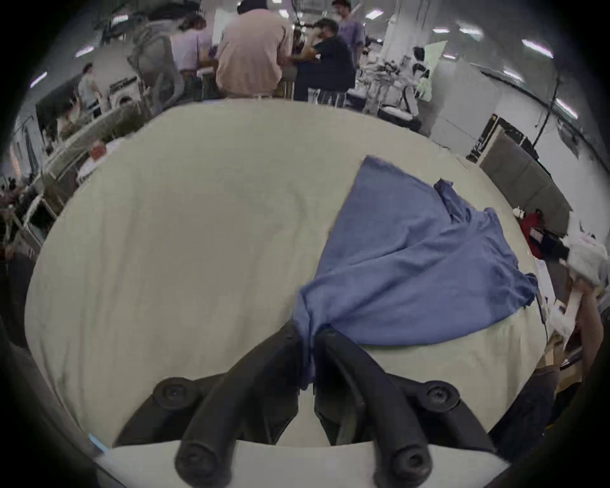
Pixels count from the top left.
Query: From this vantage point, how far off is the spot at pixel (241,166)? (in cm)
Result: The distance from the camera to the spot at pixel (241,166) is 31.3 centimeters.
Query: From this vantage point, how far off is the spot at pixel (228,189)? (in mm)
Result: In camera coordinates, the spot at pixel (228,189) has a depth of 273 millimeters.
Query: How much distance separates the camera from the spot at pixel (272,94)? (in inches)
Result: The distance between the lens and the spot at pixel (272,94) is 38.6 inches.
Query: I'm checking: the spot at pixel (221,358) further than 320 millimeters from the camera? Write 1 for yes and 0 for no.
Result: 0
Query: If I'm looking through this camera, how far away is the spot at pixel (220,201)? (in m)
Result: Seen from the camera, the spot at pixel (220,201) lies at a depth of 0.256 meters.
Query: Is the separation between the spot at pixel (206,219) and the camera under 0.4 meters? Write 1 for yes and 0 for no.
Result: 1
